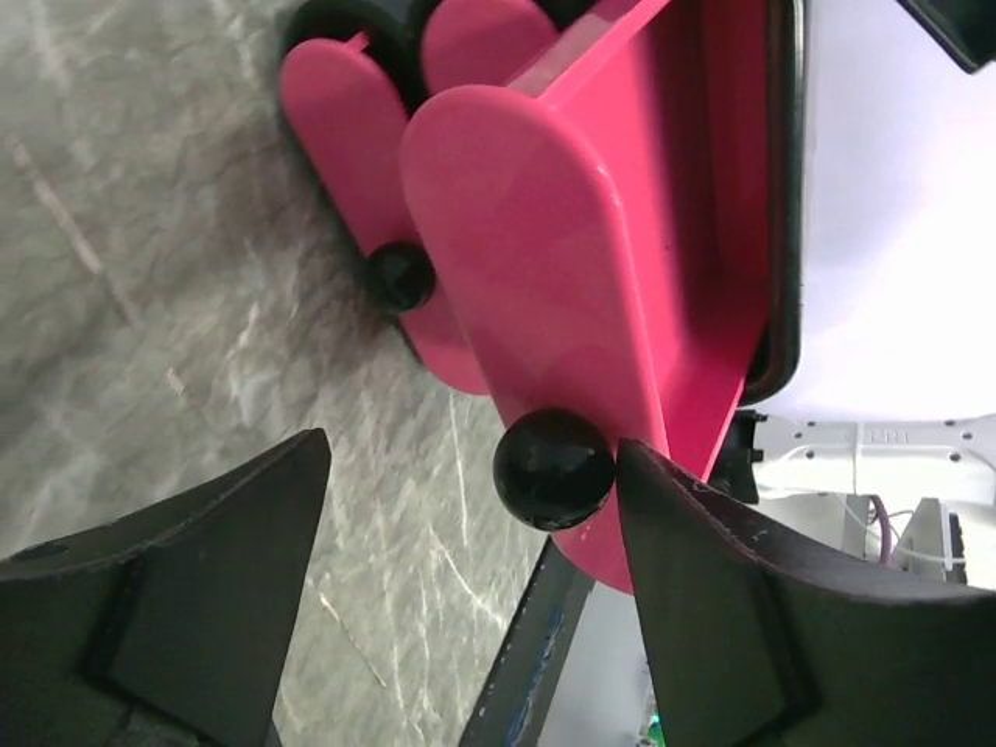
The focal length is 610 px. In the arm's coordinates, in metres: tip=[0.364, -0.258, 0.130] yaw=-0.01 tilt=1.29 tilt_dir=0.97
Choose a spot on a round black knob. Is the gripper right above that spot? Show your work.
Round black knob: at (554, 466)
Spot straight below the gripper: (173, 432)
Gap right in the image ~ 0.006 m
Gap up in the image ~ -0.003 m
Image right, in the arm's axes = (cos(yaw), sin(yaw)) = (cos(-0.01), sin(-0.01)) = (1.000, -0.010)
Image up, in the arm's axes = (-sin(yaw), cos(yaw)) = (0.010, 1.000)
Move = gap right * image right + gap up * image up = 0.006 * (1.000, -0.010) + (-0.003) * (0.010, 1.000) = (0.006, -0.003) m
Target = tip + move = (0.364, -0.258) + (0.006, -0.003) = (0.370, -0.261) m
Length of the move = sqrt(0.006**2 + (-0.003)**2) = 0.007 m
Lined up (within 0.02 m)? 0.007 < 0.02, so yes
